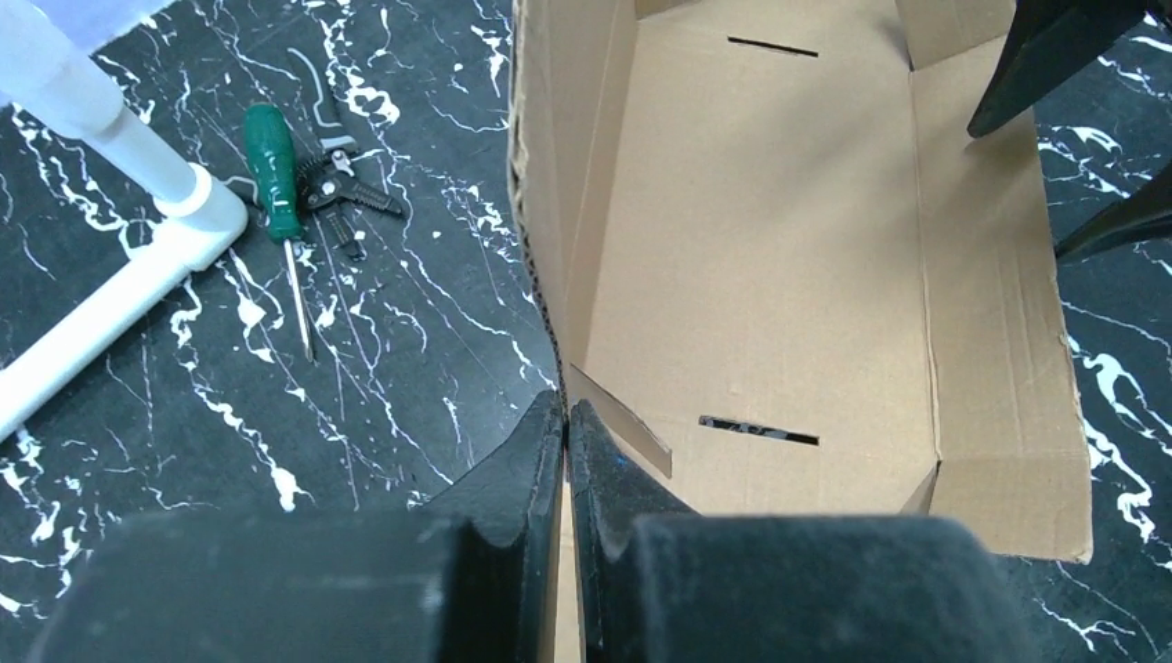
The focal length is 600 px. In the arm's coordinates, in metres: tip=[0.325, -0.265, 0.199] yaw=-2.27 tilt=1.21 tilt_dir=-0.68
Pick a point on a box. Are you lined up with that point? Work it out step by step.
Box: pixel (791, 254)
Spot straight below the gripper: (587, 479)
Gap right in the picture ≈ 0.115 m
Gap up in the picture ≈ 0.119 m
Picture right, in the arm's axes = (cos(yaw), sin(yaw)) = (cos(-2.27), sin(-2.27)) = (-0.644, -0.765)
Picture up, in the arm's axes = (-sin(yaw), cos(yaw)) = (0.765, -0.644)
Move = gap right × picture right + gap up × picture up = 0.115 × (-0.644, -0.765) + 0.119 × (0.765, -0.644) = (0.017, -0.165) m
New position = tip + move = (0.325, -0.265) + (0.017, -0.165) = (0.342, -0.430) m
Length of the move = √(0.017² + (-0.165)²) = 0.166 m
Lined up (within 0.02 m)? 0.166 ≥ 0.02, so no
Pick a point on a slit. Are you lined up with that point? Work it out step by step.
Slit: pixel (709, 421)
Spot straight below the gripper: (587, 479)
Gap right in the picture ≈ 0.063 m
Gap up in the picture ≈ 0.026 m
Picture right, in the arm's axes = (cos(yaw), sin(yaw)) = (cos(-2.27), sin(-2.27)) = (-0.644, -0.765)
Picture up, in the arm's axes = (-sin(yaw), cos(yaw)) = (0.765, -0.644)
Move = gap right × picture right + gap up × picture up = 0.063 × (-0.644, -0.765) + 0.026 × (0.765, -0.644) = (-0.021, -0.065) m
New position = tip + move = (0.325, -0.265) + (-0.021, -0.065) = (0.304, -0.330) m
Length of the move = √((-0.021)² + (-0.065)²) = 0.068 m
Lined up (within 0.02 m)? 0.068 ≥ 0.02, so no
